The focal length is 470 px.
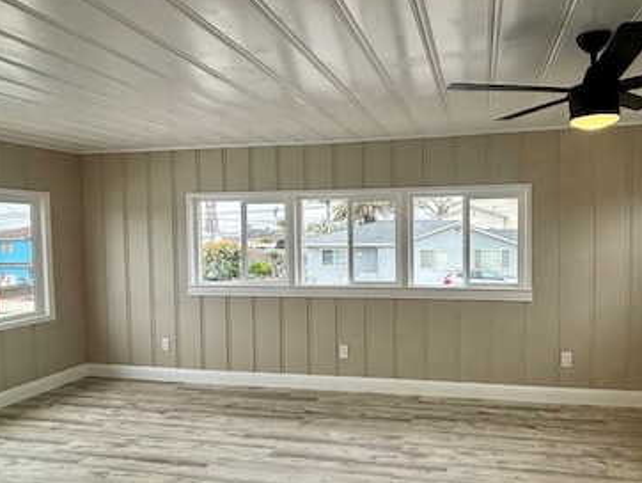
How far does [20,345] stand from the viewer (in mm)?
5017

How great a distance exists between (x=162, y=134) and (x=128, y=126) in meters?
0.36

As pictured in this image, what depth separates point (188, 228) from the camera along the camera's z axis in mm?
5288

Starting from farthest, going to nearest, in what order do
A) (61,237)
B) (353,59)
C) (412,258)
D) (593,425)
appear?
(61,237) > (412,258) > (593,425) > (353,59)

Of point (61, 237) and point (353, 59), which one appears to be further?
point (61, 237)

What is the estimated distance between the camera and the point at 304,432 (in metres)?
3.80

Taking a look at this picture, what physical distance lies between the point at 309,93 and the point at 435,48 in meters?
1.04

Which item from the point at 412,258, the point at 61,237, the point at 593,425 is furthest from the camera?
the point at 61,237

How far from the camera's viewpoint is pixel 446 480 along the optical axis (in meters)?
2.91

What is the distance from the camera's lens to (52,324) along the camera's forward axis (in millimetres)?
5324

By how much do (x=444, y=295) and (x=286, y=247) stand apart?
5.57ft

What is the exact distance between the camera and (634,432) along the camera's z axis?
10.9 ft

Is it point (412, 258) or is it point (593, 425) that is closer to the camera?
point (593, 425)

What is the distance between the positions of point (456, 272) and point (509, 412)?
1347 mm

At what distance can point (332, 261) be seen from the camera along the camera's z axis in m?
4.87

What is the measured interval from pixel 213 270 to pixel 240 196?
0.86 meters

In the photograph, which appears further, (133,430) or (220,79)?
(133,430)

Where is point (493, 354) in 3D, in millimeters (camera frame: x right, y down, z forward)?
(1646, 1058, 4223)

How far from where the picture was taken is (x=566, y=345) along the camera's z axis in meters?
3.99

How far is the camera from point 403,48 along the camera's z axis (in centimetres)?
233

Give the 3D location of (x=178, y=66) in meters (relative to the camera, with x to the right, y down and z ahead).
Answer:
(-0.74, -0.94, 2.71)

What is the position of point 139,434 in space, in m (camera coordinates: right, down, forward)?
(-1.39, 1.53, 3.98)

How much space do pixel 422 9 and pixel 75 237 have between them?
4833 mm
